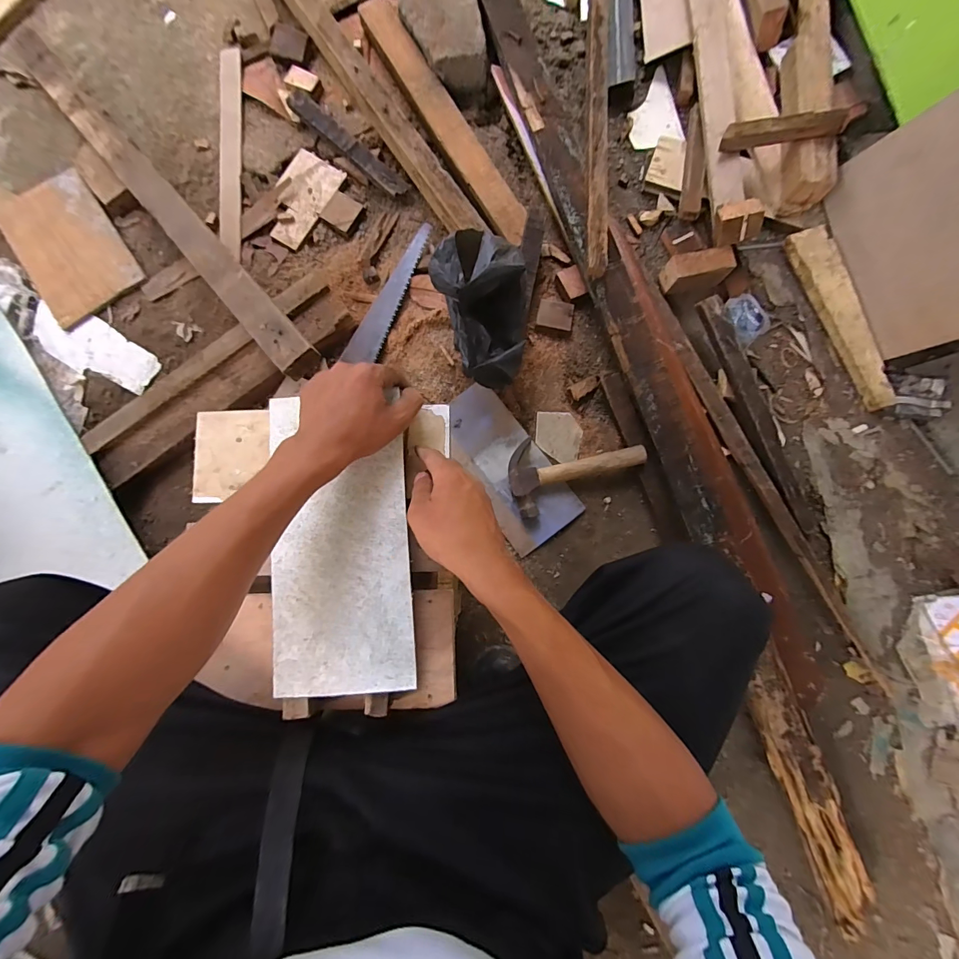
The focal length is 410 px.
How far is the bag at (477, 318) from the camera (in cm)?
61.6
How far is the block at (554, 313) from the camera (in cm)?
69.6
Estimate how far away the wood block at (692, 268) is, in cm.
67.5
